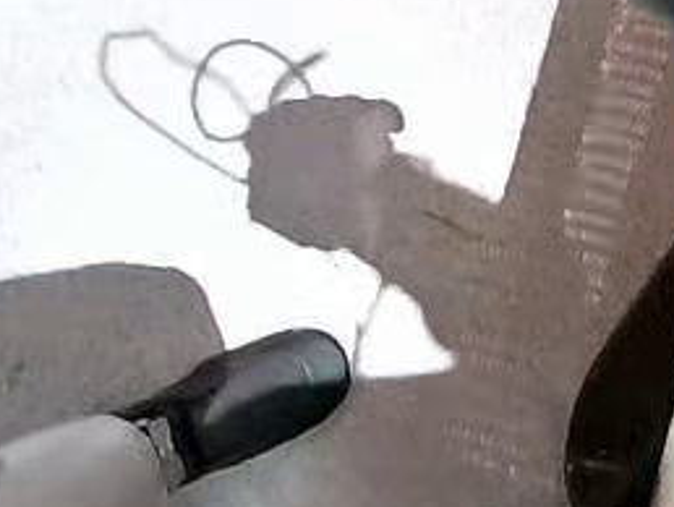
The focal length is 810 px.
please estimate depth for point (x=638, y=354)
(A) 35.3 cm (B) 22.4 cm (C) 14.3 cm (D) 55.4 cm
(D)

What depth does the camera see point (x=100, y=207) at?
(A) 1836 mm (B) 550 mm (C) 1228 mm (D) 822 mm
(B)

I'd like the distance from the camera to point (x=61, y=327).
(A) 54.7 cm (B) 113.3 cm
(A)

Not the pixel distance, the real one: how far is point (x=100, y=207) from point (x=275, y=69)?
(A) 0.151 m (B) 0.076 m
(A)

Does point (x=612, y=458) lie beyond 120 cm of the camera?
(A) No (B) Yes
(A)

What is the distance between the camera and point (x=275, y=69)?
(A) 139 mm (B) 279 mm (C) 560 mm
(C)

